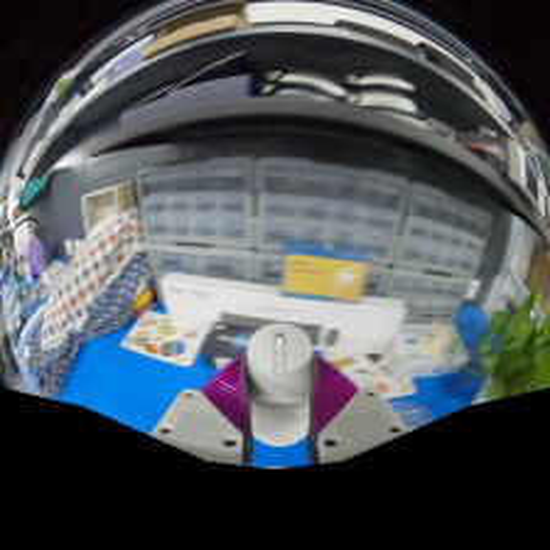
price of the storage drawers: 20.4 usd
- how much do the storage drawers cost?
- 20.4 usd
- What's the distance from my viewpoint to the yellow box at pixel <322, 276>? Reply in plain English.
- Approximately 36.7cm.
- Straight-line distance, the point at pixel <111, 374> to the yellow box at pixel <322, 276>? Reply in plain English.
- Roughly 50.4cm.
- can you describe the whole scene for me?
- it's a wide fisheye view of a cluttered workspace with a blue tabletop, a long white box and a blue and yellow box in front of clear-fronted drawers. patterned fabric hangs on the left and a leafy plant sits on the right. shelves with more items run across the top, and a gripper is at the bottom around a light grey cylinder.
- Depth-wise, the spot at <170, 111> or the spot at <104, 347>: which comes first? Reply in plain English.
- Pretty sure it's the spot at <170, 111>.
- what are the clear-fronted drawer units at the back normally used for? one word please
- storage
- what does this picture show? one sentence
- a gripper with purple ribbed fingers is around a pale grey cylindrical object over a blue work surface, with shelves and drawers behind it.
